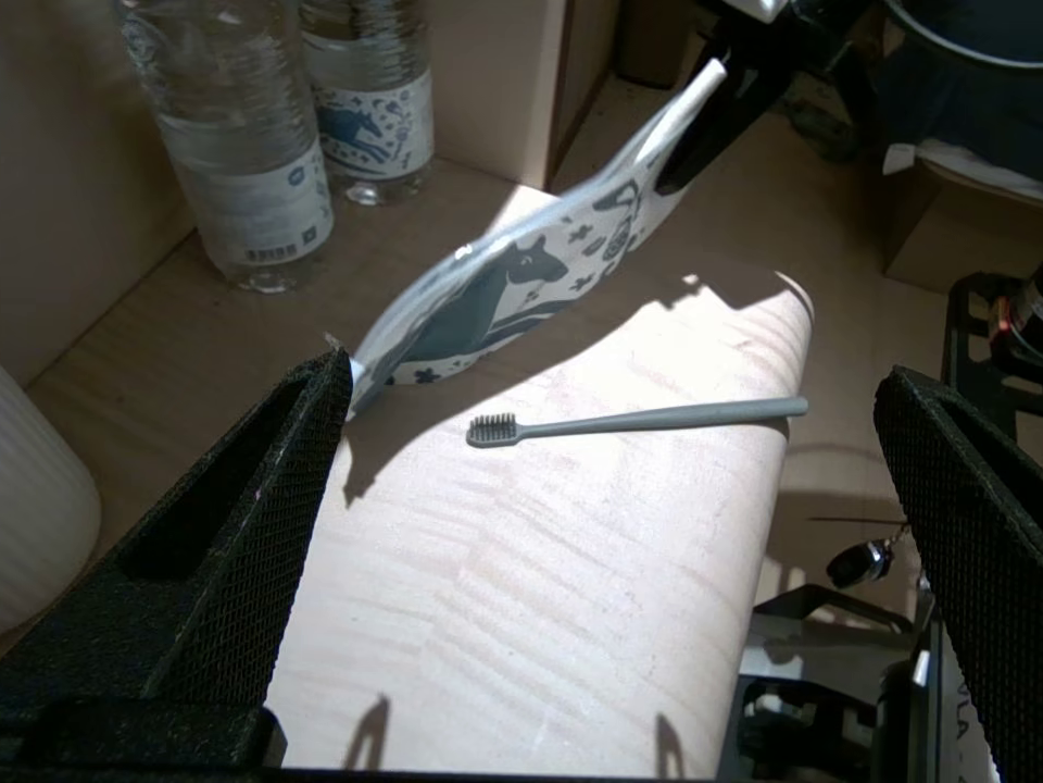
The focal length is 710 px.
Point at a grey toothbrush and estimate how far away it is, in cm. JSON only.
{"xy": [497, 431], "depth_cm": 34.9}
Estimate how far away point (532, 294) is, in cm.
34.4
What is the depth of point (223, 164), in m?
0.32
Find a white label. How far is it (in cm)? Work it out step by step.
Location: (269, 208)
Opposite edges: (214, 226), (328, 195)
Size in pixels = √((328 − 214)² + (226 − 195)²) = 118 px
Real size ≈ 5.8 cm
Distance = focal length × real size ÷ size in pixels = 710 × 5.8 ÷ 118 = 34.9 cm
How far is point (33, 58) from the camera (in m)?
0.29
